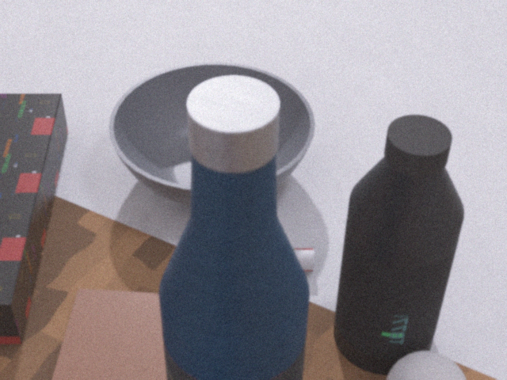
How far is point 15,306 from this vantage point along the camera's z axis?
47.3cm

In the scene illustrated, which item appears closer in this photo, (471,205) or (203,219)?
(203,219)

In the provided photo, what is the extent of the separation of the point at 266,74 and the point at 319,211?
10.8 centimetres

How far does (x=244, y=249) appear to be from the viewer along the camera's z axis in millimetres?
301

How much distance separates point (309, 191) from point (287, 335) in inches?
10.54

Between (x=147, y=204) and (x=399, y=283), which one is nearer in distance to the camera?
(x=399, y=283)

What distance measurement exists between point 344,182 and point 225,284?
29.8 cm

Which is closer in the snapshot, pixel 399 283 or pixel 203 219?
pixel 203 219

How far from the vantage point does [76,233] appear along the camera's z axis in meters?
0.55

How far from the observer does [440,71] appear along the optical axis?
691mm

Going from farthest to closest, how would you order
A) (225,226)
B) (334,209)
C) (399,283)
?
(334,209), (399,283), (225,226)

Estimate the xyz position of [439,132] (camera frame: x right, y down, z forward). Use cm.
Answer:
(8.6, -2.7, 39.5)

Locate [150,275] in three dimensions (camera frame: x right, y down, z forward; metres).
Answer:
(-0.063, 0.053, 0.527)

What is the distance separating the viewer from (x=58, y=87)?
2.195 ft

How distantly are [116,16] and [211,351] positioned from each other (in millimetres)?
489

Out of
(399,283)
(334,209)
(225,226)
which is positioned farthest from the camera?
(334,209)

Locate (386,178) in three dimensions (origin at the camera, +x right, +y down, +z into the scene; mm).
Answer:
(63, -5, 402)

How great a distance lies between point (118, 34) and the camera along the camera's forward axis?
28.56 inches

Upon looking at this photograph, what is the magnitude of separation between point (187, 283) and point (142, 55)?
0.42 m

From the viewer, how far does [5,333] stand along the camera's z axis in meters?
0.48

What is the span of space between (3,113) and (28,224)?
0.369ft

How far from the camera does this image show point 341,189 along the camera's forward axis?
58.7 centimetres

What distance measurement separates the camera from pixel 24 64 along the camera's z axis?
691 mm
